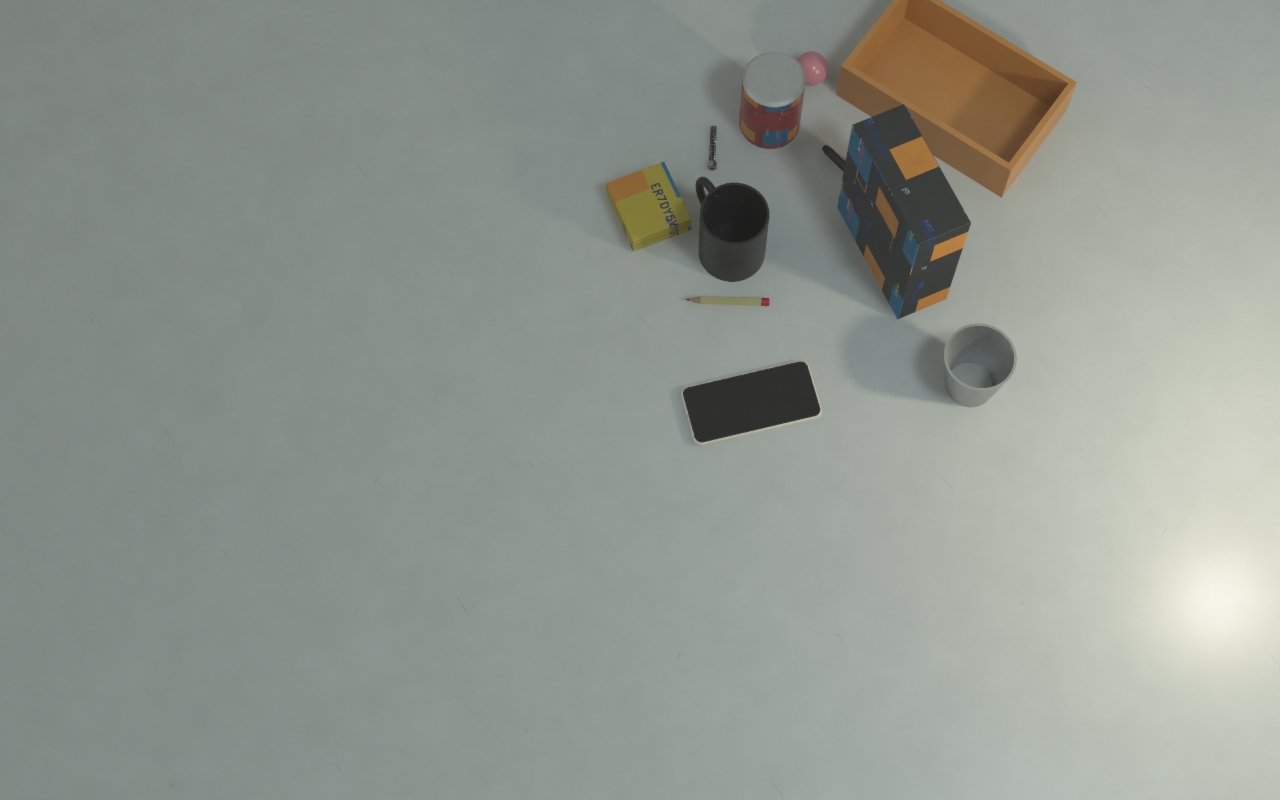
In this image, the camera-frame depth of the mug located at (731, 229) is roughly 2.35 m.
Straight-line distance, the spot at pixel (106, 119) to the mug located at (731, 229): 0.78 m.
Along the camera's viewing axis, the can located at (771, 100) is 2.29 m out.
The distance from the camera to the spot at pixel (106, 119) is 2.42 m.
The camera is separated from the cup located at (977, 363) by 2.28 m.
